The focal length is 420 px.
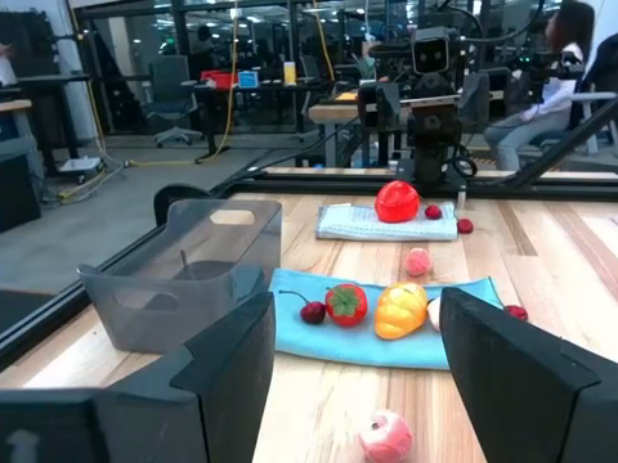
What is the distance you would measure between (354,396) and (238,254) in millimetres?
263

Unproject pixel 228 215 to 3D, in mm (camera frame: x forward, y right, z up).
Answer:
(511, -98, 19)

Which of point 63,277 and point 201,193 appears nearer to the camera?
point 201,193

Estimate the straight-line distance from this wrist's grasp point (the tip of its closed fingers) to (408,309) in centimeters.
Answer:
26.9

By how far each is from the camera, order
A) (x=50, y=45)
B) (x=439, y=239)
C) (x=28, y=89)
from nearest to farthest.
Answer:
(x=439, y=239) → (x=28, y=89) → (x=50, y=45)

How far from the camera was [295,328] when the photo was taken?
370 millimetres

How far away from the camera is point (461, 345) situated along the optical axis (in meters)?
0.092

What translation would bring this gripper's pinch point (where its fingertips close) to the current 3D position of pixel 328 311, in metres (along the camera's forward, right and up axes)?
(0.272, 0.006, -0.054)

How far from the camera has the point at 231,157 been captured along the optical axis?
4.438 m

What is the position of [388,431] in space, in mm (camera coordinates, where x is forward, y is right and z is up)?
(253, 49, -123)

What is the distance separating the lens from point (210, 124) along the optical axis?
4295 millimetres

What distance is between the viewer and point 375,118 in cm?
56.5

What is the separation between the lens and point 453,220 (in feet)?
1.916

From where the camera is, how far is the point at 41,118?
3793 mm

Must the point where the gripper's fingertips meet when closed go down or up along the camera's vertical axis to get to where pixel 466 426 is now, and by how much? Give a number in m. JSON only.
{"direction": "down", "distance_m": 0.115}

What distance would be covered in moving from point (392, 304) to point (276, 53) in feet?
13.257

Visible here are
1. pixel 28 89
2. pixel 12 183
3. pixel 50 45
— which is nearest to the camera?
pixel 12 183

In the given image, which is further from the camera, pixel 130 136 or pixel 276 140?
pixel 130 136

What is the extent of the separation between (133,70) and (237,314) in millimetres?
5080

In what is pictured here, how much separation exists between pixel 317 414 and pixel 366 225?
322 mm

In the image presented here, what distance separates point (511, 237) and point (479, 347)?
53.2 centimetres

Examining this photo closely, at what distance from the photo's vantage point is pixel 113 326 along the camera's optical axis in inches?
14.41

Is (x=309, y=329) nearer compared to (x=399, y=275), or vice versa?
(x=309, y=329)

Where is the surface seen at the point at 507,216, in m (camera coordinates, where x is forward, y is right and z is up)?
(0.625, 0.302, 0.022)

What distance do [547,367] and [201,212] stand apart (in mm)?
485

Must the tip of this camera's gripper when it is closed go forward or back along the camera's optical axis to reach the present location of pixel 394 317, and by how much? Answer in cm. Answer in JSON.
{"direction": "forward", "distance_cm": 25.1}

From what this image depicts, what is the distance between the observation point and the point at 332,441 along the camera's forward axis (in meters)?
0.279
